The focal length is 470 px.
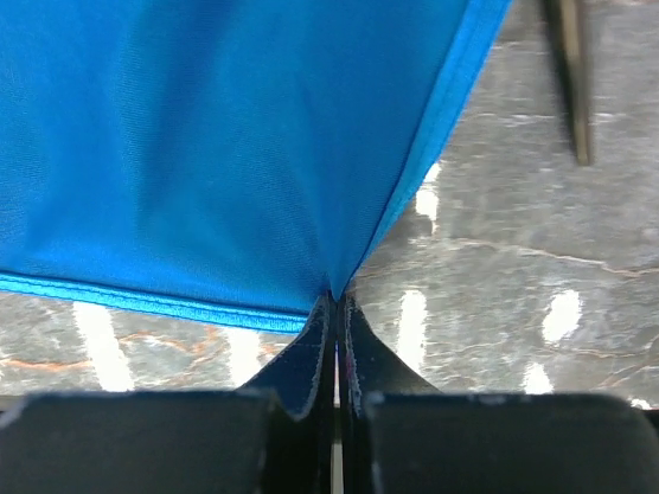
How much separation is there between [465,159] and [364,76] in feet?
0.116

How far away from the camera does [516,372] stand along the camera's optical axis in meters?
0.166

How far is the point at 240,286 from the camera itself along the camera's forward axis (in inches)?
5.84

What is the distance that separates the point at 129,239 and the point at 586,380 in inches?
6.51

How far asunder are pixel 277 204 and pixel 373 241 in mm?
30

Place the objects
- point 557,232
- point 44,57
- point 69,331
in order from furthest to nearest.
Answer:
point 69,331, point 557,232, point 44,57

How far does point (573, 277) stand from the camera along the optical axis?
0.144 meters

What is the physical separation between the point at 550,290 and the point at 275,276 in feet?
0.289

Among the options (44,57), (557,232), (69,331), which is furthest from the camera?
(69,331)

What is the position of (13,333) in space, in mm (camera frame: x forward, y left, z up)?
(166, 111, -30)

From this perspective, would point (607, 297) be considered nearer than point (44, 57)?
No

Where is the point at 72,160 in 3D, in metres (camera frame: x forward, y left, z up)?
(0.129, 0.071, 0.024)

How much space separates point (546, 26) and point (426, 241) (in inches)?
2.51

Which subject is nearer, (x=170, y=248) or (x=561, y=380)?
(x=170, y=248)

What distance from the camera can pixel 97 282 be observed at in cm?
15.1

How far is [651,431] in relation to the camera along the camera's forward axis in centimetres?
3.2

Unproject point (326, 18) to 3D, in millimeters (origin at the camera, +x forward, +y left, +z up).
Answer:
(106, 1, 53)

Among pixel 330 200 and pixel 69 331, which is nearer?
pixel 330 200

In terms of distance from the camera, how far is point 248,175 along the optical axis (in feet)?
0.421

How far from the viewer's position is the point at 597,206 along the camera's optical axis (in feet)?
0.427

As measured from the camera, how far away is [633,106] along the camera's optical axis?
0.115 meters

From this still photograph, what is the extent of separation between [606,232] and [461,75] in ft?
0.220

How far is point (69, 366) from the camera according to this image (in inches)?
6.83
